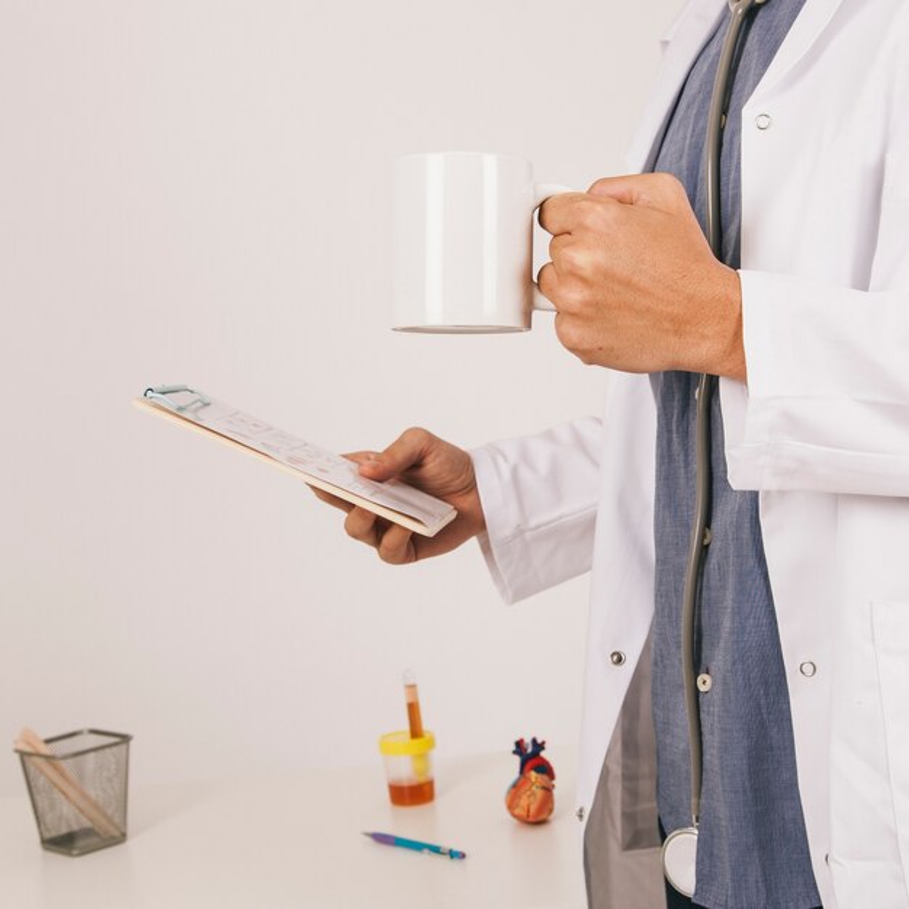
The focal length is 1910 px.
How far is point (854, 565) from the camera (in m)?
1.229
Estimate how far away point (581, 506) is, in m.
1.634
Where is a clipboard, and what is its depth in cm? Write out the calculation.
Position in the image: (296, 458)
Opposite edges: (145, 391), (450, 522)
Size in the image = √((450 − 145)² + (522 − 391)²) = 332 px
True size ≈ 24.1 cm
Distance = focal length × true size / size in the image = 1910 × 24.1 / 332 = 138.6 cm
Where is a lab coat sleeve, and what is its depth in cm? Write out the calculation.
Position in the image: (539, 506)
Opposite edges: (517, 600), (561, 426)
Size in the image = √((561 − 517)² + (600 − 426)²) = 179 px
True size ≈ 15.3 cm
Distance = focal length × true size / size in the image = 1910 × 15.3 / 179 = 163.3 cm
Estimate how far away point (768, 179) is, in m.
1.303
